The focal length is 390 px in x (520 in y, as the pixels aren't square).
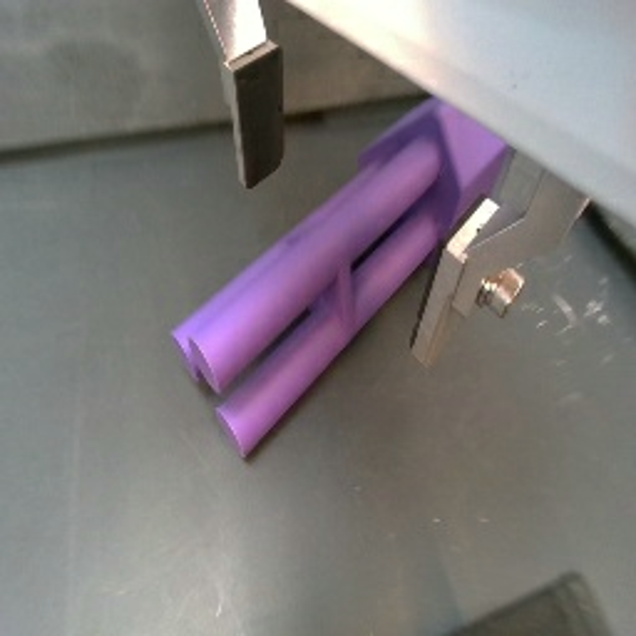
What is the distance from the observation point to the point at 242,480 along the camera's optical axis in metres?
0.134

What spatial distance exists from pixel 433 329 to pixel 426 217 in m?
0.062

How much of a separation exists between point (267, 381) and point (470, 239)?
0.239ft

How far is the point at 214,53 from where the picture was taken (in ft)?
0.699

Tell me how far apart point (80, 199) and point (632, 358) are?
264mm

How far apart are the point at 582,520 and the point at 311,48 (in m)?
0.214

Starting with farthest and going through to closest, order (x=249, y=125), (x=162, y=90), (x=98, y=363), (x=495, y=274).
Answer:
(x=162, y=90) → (x=98, y=363) → (x=249, y=125) → (x=495, y=274)

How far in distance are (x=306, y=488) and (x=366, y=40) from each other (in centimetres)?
10.3

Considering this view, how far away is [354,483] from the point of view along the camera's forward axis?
0.444ft

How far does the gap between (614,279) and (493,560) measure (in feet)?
0.432

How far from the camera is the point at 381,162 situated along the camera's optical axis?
0.175 m

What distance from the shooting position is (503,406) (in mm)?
153

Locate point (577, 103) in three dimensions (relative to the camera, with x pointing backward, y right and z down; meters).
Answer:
(-0.058, 0.040, -0.024)

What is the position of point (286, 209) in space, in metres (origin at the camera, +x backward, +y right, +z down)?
(-0.199, -0.012, -0.042)

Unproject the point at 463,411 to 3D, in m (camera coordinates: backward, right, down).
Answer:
(-0.151, 0.059, 0.026)

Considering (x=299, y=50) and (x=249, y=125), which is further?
(x=299, y=50)

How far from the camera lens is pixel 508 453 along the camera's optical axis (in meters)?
0.144

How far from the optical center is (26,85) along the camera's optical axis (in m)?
0.196

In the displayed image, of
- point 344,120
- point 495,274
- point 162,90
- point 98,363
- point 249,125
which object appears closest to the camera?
point 495,274

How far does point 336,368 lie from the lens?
15.7 centimetres

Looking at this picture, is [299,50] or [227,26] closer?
[227,26]

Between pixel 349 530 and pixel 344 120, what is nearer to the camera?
pixel 349 530

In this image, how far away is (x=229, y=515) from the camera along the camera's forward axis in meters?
0.128
